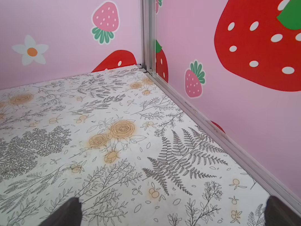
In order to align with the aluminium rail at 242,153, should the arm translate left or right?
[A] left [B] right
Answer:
B
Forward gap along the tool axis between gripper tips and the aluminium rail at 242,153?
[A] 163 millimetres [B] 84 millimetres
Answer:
A
